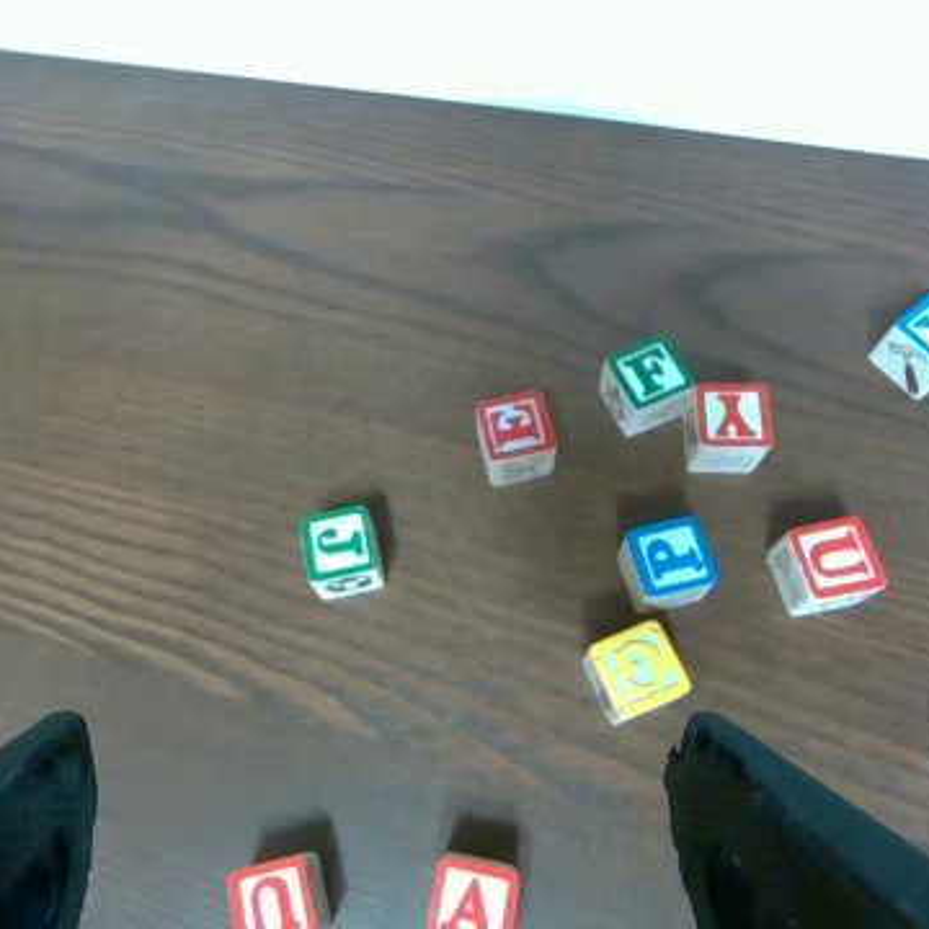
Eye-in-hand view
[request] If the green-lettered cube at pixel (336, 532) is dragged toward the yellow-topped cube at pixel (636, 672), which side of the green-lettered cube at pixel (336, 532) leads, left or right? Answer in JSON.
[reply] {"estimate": "right"}
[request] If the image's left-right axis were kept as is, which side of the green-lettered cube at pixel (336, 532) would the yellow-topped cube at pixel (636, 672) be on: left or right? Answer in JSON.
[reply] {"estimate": "right"}
